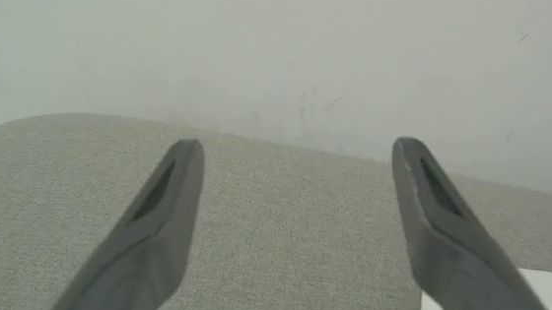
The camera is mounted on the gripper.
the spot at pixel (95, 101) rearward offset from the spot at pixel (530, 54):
4.5 inches.
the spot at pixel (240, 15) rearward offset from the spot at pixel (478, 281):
19.4 inches.
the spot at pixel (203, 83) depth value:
24.3 inches.
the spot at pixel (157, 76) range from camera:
24.5 inches.
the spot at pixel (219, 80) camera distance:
24.1 inches.
